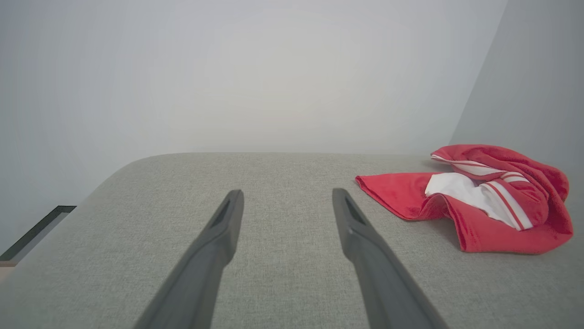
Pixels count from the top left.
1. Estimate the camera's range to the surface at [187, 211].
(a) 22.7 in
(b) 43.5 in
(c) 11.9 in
c
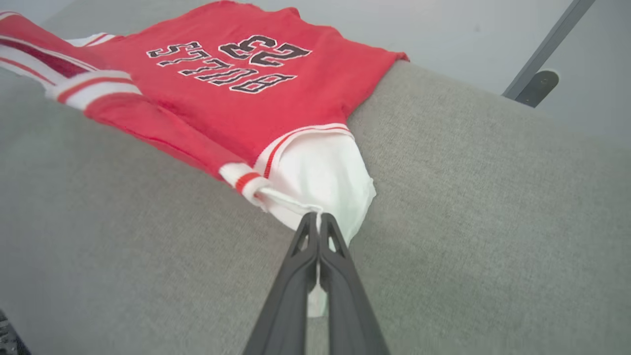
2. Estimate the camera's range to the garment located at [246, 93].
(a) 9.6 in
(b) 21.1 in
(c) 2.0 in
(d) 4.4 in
a
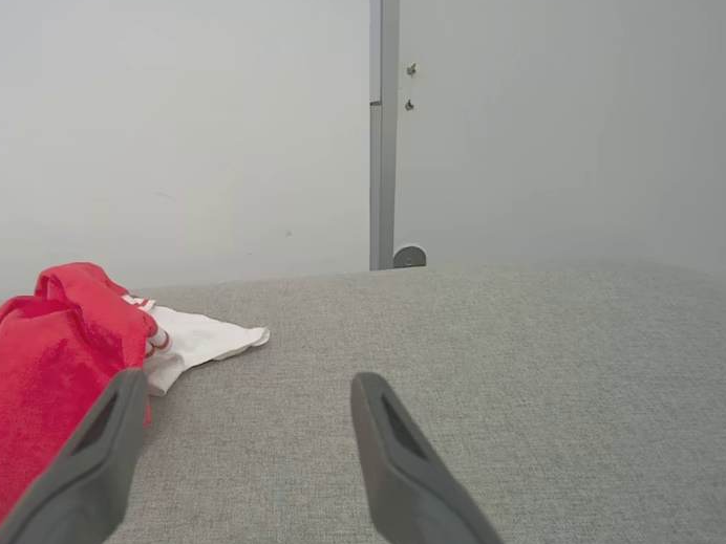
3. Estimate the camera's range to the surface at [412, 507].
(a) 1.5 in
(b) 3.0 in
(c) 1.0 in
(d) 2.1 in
b
